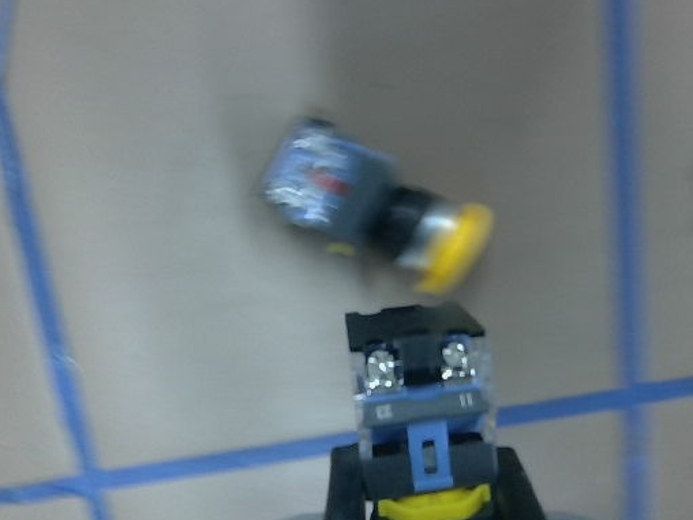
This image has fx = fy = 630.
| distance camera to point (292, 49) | 10.2 inches |
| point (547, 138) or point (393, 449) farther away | point (547, 138) |
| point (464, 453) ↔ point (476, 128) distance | 6.5 inches |
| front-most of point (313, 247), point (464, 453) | point (464, 453) |
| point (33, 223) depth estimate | 10.8 inches |
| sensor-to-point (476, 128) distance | 10.5 inches |
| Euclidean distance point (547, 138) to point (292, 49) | 4.4 inches |
